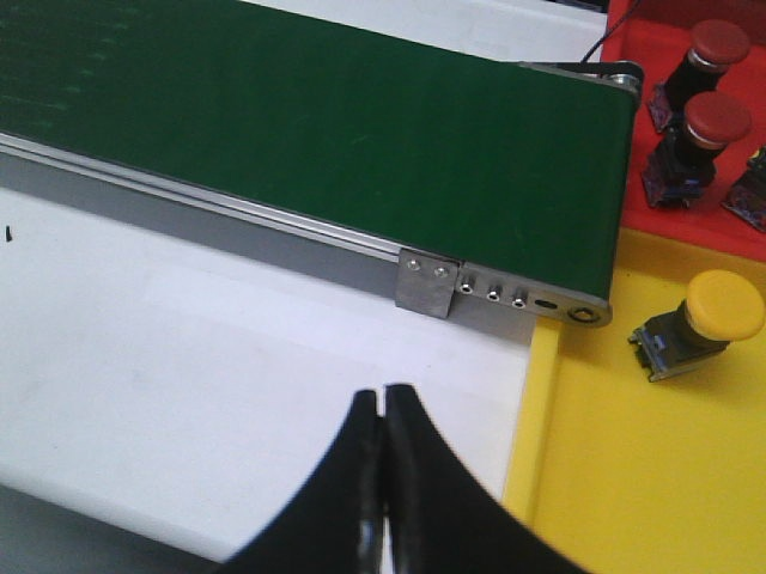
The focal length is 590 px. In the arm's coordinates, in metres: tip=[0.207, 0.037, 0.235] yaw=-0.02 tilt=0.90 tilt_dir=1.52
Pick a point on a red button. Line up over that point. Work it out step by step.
Red button: at (719, 41)
Where the gripper would land: (378, 556)
Gap right in the image ≈ 0.222 m
Gap up in the image ≈ 0.290 m
Image right, in the arm's axes = (cos(yaw), sin(yaw)) = (cos(-0.02), sin(-0.02)) = (1.000, -0.020)
Image up, in the arm's axes = (-sin(yaw), cos(yaw)) = (0.020, 1.000)
Move = gap right · image right + gap up · image up = 0.222 · (1.000, -0.020) + 0.290 · (0.020, 1.000) = (0.228, 0.286) m
Target = tip + move = (0.207, 0.037) + (0.228, 0.286) = (0.435, 0.323) m
Length of the move = √(0.228² + 0.286²) = 0.366 m
Lined up already (within 0.02 m)? 0.366 ≥ 0.02, so no
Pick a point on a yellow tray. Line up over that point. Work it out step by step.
Yellow tray: at (637, 475)
Where the gripper would land: (378, 556)
Gap right in the image ≈ 0.142 m
Gap up in the image ≈ 0.038 m
Image right, in the arm's axes = (cos(yaw), sin(yaw)) = (cos(-0.02), sin(-0.02)) = (1.000, -0.020)
Image up, in the arm's axes = (-sin(yaw), cos(yaw)) = (0.020, 1.000)
Move = gap right · image right + gap up · image up = 0.142 · (1.000, -0.020) + 0.038 · (0.020, 1.000) = (0.143, 0.035) m
Target = tip + move = (0.207, 0.037) + (0.143, 0.035) = (0.350, 0.072) m
Length of the move = √(0.143² + 0.035²) = 0.147 m
Lined up already (within 0.02 m)? 0.147 ≥ 0.02, so no
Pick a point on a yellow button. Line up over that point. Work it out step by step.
Yellow button: at (724, 304)
Where the gripper would land: (378, 556)
Gap right in the image ≈ 0.170 m
Gap up in the image ≈ 0.102 m
Image right, in the arm's axes = (cos(yaw), sin(yaw)) = (cos(-0.02), sin(-0.02)) = (1.000, -0.020)
Image up, in the arm's axes = (-sin(yaw), cos(yaw)) = (0.020, 1.000)
Move = gap right · image right + gap up · image up = 0.170 · (1.000, -0.020) + 0.102 · (0.020, 1.000) = (0.172, 0.099) m
Target = tip + move = (0.207, 0.037) + (0.172, 0.099) = (0.379, 0.136) m
Length of the move = √(0.172² + 0.099²) = 0.198 m
Lined up already (within 0.02 m)? 0.198 ≥ 0.02, so no
